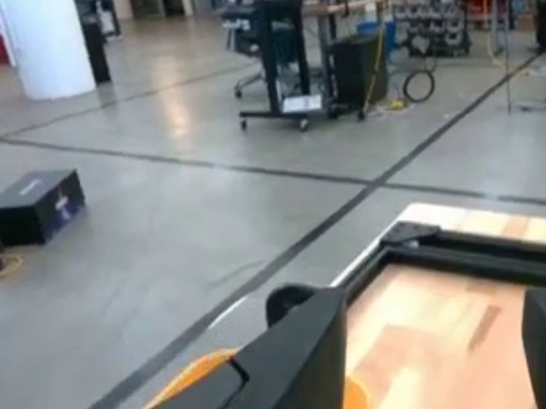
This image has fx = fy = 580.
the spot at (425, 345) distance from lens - 1.8 feet
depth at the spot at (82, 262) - 9.3 feet
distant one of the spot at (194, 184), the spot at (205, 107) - the spot at (205, 107)
